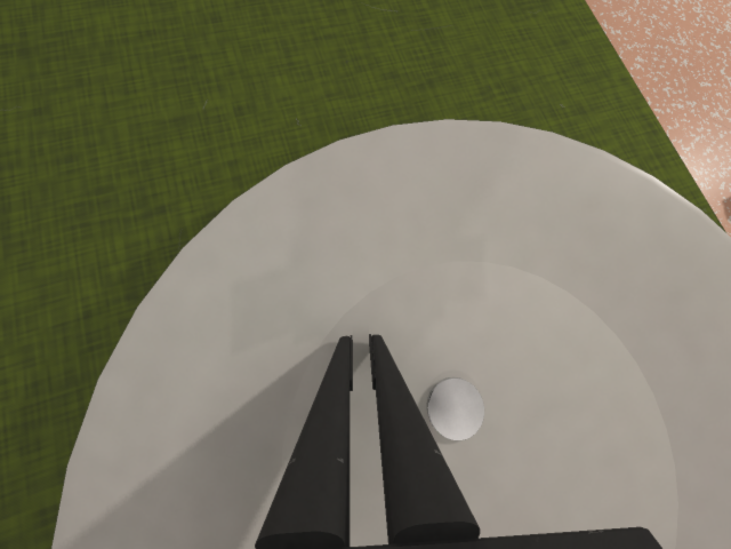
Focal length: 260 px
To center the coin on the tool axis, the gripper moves 0.032 metres to the right and 0.020 metres down.
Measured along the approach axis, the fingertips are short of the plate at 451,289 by 0.014 metres.
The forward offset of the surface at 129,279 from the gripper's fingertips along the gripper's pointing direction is 0.017 metres.
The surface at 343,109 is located 0.102 metres from the end effector's fingertips.
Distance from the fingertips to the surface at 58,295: 0.109 metres.
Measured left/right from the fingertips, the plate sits 0.036 metres to the right.
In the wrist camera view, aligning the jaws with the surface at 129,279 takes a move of 0.085 metres to the left and 0.017 metres up.
